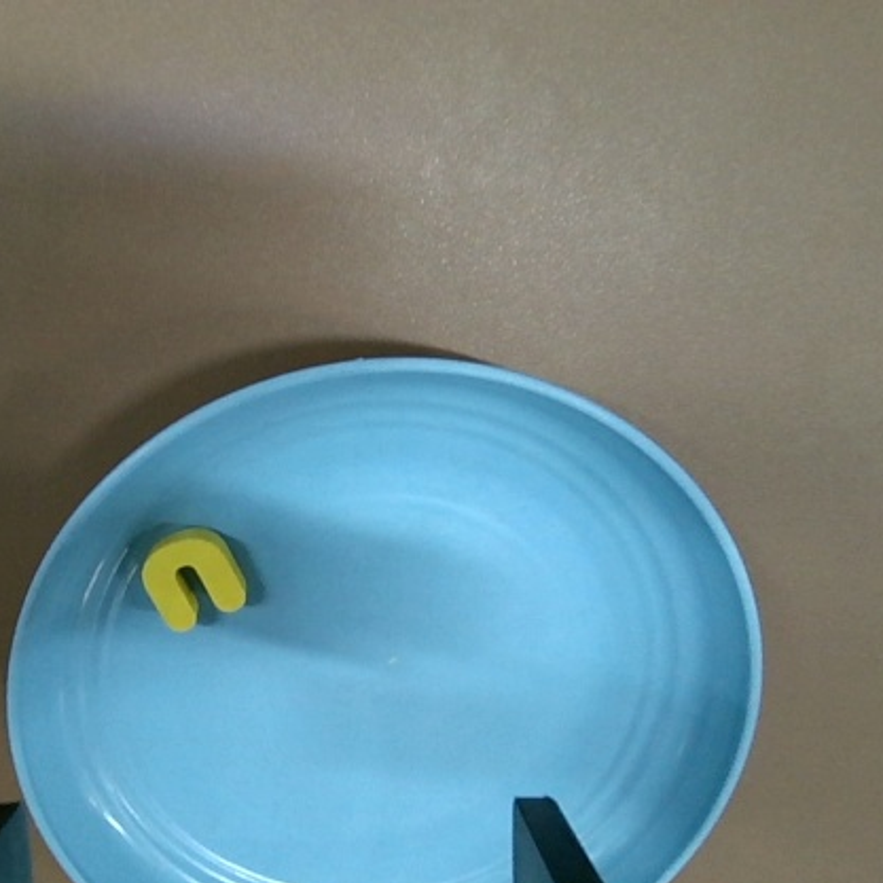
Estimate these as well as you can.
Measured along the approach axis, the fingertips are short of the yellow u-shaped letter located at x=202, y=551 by 5.2 centimeters.
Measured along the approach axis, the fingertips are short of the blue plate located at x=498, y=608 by 6.6 centimeters.
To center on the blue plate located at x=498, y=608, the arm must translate right.
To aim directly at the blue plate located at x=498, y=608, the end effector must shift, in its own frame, up.
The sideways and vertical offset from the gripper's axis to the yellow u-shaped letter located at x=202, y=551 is 2.0 centimeters to the left and 4.4 centimeters up.
